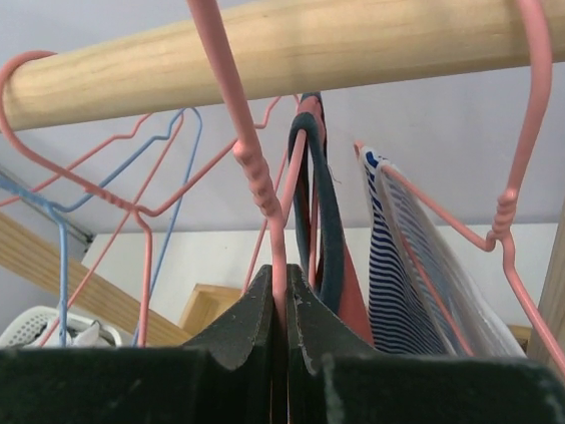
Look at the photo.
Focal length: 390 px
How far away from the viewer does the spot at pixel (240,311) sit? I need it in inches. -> About 3.8 inches.
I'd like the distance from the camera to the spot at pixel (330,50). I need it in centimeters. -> About 9.8 centimeters.
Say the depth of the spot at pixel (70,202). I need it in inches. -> Around 38.3 inches.
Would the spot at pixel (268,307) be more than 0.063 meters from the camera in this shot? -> yes
